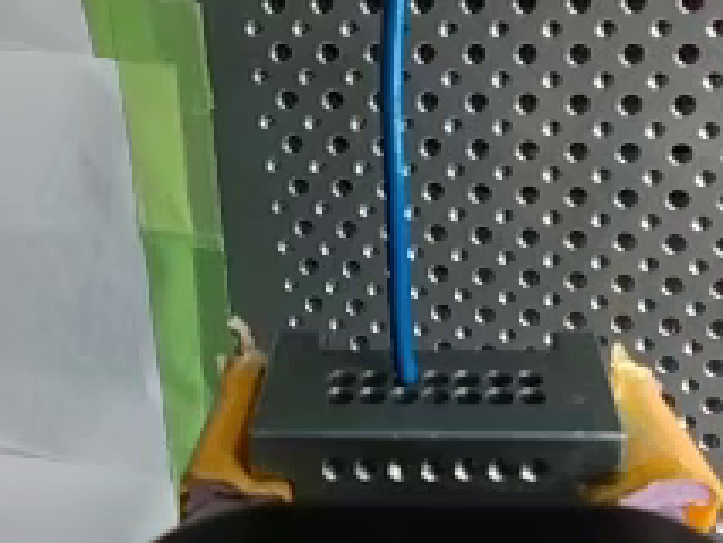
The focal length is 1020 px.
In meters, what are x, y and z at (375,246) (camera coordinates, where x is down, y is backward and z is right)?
(-0.011, -0.451, 0.006)

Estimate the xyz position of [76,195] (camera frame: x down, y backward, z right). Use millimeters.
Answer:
(-36, -483, -132)

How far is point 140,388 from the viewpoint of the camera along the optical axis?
533 mm

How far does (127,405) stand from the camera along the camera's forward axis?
54.1cm

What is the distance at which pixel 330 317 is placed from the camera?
0.48 metres

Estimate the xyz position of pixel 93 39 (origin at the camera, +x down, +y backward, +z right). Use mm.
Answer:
(-98, -436, -112)

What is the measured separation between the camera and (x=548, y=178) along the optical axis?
1.357 feet

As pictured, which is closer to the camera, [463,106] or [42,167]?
[463,106]

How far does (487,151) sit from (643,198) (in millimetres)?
66

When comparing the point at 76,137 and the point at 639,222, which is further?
the point at 76,137

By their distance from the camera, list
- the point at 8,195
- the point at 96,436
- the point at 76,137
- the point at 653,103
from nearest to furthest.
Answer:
1. the point at 653,103
2. the point at 76,137
3. the point at 8,195
4. the point at 96,436

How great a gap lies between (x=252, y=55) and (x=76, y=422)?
9.68 inches

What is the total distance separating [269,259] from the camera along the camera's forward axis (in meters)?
0.47

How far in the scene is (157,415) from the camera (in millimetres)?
538

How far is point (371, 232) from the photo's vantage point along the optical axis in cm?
44.8

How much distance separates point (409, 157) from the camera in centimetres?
42.4

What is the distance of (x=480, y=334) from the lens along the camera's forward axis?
1.516ft

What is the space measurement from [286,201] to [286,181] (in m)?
0.01

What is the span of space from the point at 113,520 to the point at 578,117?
0.36 m

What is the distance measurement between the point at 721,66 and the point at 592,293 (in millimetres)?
112

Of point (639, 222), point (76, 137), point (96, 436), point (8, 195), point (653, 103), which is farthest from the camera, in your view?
point (96, 436)

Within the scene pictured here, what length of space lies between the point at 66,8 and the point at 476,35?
0.567ft

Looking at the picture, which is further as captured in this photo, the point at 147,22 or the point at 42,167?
the point at 42,167
